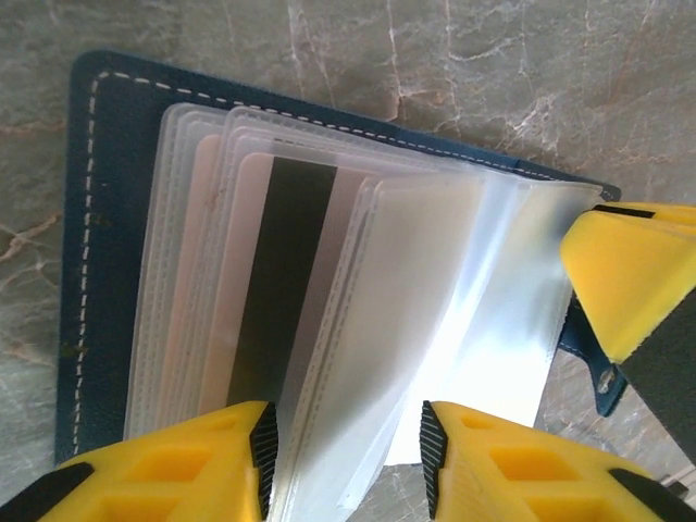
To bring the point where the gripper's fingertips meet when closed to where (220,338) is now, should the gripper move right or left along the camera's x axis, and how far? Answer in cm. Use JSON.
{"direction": "left", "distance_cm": 2.7}

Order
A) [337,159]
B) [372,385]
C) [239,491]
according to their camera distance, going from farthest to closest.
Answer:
[372,385], [337,159], [239,491]

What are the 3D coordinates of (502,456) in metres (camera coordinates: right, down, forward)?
(0.026, 0.032, 0.070)

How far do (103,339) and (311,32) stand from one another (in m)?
0.07

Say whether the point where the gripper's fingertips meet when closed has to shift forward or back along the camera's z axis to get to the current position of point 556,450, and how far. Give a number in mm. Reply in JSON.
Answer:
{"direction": "back", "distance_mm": 26}

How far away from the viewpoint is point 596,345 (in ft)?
0.47

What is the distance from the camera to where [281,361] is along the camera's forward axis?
10.0 cm

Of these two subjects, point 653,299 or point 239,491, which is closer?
point 239,491

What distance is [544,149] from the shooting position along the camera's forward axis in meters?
0.12

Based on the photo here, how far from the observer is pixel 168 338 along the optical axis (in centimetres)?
8.8

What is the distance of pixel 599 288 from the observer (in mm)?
112

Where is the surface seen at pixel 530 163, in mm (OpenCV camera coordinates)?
(53, -28, 120)

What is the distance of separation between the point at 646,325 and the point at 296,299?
82 mm

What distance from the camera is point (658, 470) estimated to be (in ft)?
1.16

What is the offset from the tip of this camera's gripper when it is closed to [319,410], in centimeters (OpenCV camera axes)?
(-0.7, 0.1, 0.9)

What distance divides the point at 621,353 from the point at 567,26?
0.274 ft

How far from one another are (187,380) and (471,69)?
95 mm

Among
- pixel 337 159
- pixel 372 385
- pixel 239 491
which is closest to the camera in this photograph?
pixel 239 491

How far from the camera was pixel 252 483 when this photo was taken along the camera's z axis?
0.07m

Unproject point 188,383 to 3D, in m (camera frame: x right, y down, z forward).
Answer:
(-0.034, 0.026, 0.093)

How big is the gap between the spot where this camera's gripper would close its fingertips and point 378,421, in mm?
29

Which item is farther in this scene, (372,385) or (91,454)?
(372,385)

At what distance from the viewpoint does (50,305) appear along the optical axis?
7.7 cm

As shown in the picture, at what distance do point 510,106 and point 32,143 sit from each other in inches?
4.09

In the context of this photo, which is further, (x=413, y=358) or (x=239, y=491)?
(x=413, y=358)

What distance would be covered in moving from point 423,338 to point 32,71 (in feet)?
0.33

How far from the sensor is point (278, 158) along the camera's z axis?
83 mm
